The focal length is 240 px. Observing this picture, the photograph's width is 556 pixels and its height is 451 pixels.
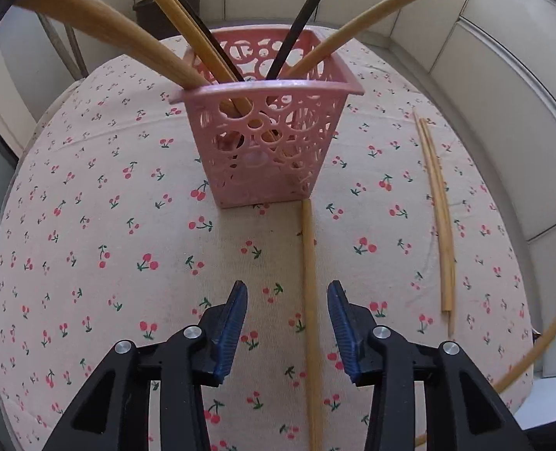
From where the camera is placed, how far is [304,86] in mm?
79

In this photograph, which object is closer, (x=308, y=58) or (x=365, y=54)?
(x=308, y=58)

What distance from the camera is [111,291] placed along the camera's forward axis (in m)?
0.133

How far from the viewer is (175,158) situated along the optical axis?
0.182 m

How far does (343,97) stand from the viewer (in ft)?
0.282

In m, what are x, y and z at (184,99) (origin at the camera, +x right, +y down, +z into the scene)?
(-0.036, -0.047, 0.075)

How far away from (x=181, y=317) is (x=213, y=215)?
0.073 meters

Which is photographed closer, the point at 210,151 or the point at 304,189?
the point at 210,151

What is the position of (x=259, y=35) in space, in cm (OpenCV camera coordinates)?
(-1.3, -11.3, 10.9)

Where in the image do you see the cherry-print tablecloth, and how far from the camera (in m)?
(95, 228), 0.151 m

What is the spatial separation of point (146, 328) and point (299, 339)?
98 mm

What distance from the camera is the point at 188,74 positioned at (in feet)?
0.218

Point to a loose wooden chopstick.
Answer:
(310, 316)

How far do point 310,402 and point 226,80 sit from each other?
0.189 meters

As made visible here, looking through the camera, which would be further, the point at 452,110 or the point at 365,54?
the point at 452,110

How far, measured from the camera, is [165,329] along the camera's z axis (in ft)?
0.420

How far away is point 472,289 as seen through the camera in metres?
0.150

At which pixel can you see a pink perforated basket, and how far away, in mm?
(265, 131), 102 mm

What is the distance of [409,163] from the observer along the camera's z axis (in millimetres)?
200

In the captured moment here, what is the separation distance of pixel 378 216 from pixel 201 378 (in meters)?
0.159
